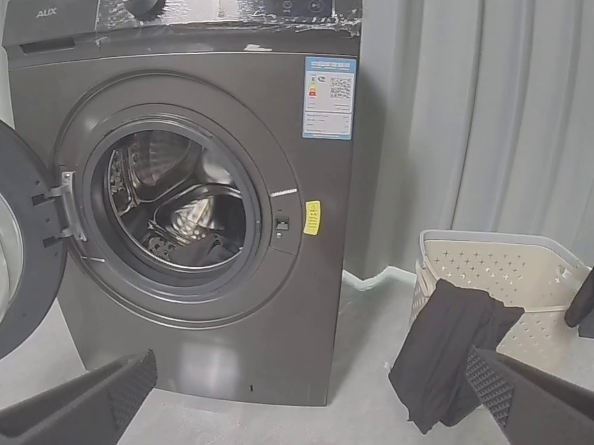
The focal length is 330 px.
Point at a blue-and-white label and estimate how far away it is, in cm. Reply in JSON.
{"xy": [328, 77], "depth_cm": 43.2}
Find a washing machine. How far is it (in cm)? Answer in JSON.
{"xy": [170, 173], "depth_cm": 82.0}
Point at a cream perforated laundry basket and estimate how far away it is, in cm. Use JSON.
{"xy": [537, 276], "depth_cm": 73.6}
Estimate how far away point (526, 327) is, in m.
0.538
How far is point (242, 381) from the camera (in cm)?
62.7
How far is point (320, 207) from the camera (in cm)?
49.3
